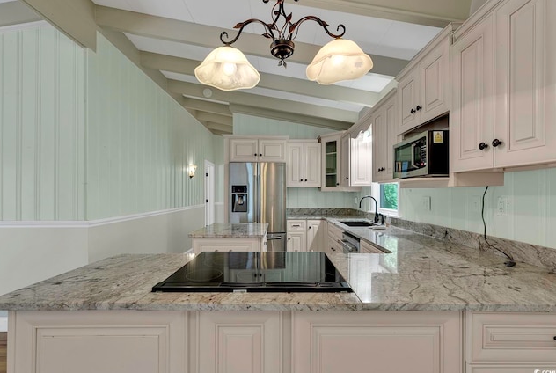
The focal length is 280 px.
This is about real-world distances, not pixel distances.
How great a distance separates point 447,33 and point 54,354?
253cm

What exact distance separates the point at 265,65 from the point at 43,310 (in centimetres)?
329

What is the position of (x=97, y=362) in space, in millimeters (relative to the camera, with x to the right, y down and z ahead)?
(-672, 656, 1032)

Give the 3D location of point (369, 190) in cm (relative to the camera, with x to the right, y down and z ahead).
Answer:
(147, 6, 445)

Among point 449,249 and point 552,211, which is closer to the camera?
point 552,211

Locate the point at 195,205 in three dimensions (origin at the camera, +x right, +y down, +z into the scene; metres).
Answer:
(-1.78, 0.41, 6.02)

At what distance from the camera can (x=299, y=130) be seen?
5.43 metres

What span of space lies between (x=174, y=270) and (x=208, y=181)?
6.38 metres

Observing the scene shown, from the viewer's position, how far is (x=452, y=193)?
7.28 feet

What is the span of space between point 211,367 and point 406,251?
4.67 feet

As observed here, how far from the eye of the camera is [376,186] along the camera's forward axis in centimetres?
417

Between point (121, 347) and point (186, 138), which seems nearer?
point (121, 347)

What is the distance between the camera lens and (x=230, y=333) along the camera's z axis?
104 cm

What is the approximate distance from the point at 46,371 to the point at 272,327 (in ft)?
2.78

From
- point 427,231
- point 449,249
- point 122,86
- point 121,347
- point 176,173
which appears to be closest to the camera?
point 121,347

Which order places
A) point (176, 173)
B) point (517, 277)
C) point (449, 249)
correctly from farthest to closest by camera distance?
point (176, 173) > point (449, 249) > point (517, 277)

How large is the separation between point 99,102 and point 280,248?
320 centimetres

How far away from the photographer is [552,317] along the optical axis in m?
1.01

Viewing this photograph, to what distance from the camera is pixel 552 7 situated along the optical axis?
109 centimetres

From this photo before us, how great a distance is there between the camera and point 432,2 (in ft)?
6.16

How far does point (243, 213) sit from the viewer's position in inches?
180

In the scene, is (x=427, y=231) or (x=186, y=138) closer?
(x=427, y=231)

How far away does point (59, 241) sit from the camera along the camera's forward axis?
2573mm
